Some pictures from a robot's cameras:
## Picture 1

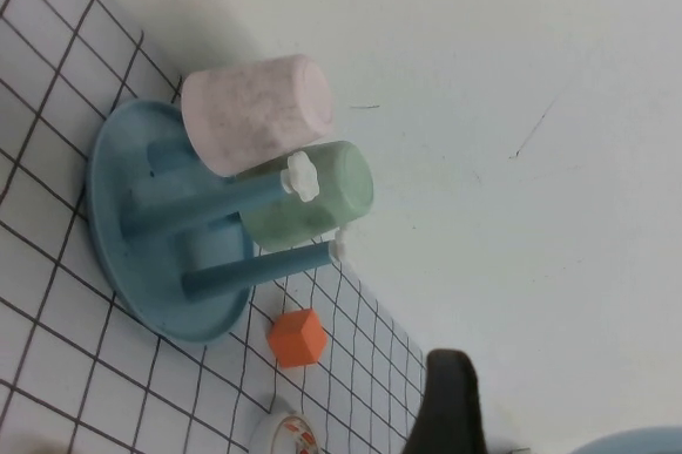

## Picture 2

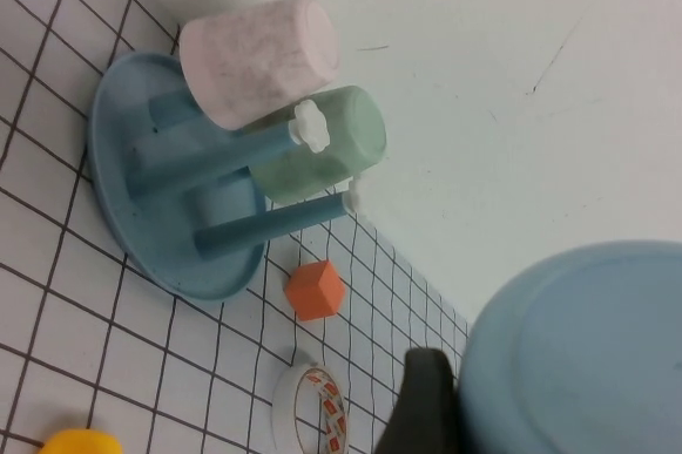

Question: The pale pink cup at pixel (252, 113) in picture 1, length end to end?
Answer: It's about 4.1 inches long.

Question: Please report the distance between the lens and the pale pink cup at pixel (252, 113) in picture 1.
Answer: The camera is 19.0 inches from the pale pink cup at pixel (252, 113) in picture 1.

